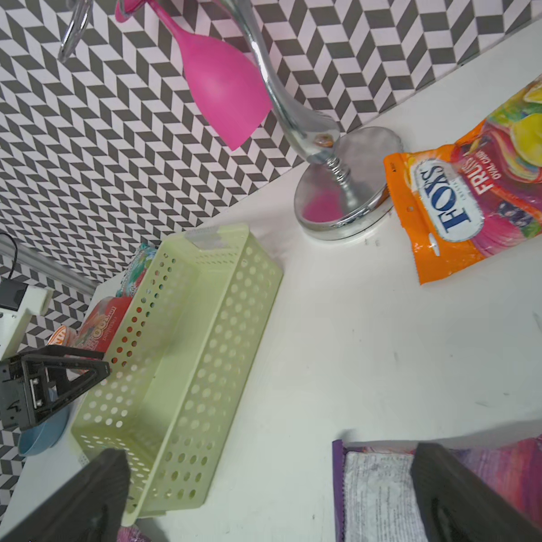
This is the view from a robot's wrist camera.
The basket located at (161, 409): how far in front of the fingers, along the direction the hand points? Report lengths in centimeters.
24 cm
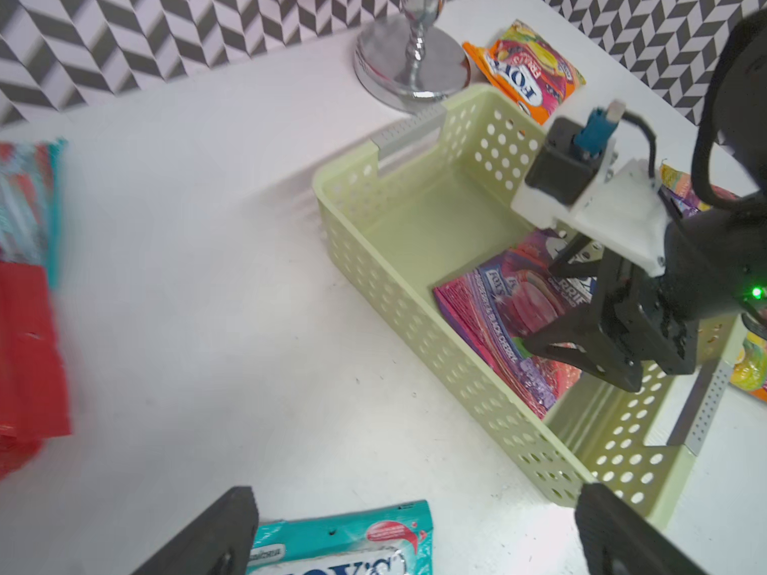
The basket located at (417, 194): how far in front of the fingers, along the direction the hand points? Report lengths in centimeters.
31 cm
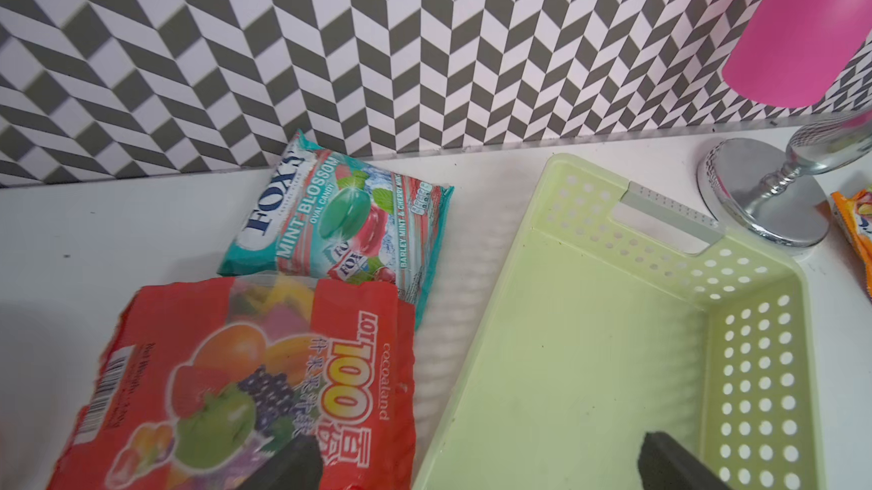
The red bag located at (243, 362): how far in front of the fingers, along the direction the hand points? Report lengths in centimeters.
9 cm
